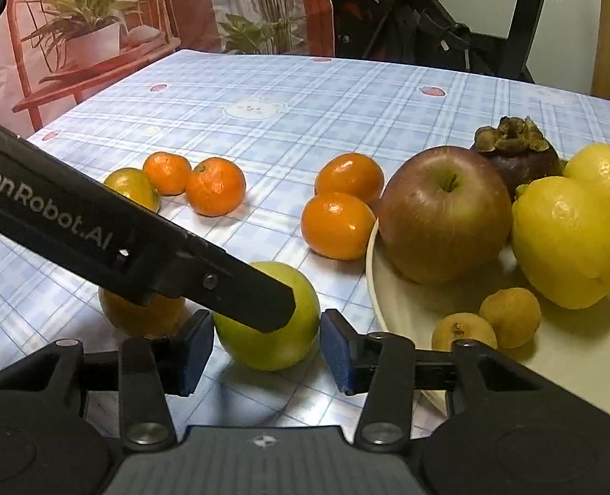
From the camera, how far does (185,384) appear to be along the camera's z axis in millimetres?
94

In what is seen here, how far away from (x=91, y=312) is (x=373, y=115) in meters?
0.285

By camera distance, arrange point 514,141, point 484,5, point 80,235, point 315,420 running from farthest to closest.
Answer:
point 484,5, point 514,141, point 315,420, point 80,235

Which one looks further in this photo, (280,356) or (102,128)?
(102,128)

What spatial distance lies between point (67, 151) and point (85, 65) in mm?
596

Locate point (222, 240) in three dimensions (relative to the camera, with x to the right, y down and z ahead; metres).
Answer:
(-0.051, -0.005, 0.247)

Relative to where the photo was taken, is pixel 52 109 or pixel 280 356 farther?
pixel 52 109

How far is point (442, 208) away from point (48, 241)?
0.145 metres

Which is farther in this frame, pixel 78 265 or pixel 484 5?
pixel 484 5

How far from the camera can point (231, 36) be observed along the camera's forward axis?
0.986 metres

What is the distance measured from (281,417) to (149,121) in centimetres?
36.4

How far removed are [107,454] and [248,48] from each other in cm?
115.9

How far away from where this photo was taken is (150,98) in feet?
1.516

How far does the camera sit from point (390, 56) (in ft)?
3.810

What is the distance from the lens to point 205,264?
10.5 cm

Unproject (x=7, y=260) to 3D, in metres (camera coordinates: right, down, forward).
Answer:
(-0.232, 0.015, 0.252)

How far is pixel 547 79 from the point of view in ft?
3.343

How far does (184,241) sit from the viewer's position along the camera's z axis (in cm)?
10.2

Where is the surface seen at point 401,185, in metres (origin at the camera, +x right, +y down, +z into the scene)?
(0.044, -0.028, 0.177)

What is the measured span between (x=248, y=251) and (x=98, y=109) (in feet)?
1.241

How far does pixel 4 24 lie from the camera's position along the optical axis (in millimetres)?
606

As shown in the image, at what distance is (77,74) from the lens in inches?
31.19

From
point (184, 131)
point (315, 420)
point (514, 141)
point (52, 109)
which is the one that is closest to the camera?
point (315, 420)
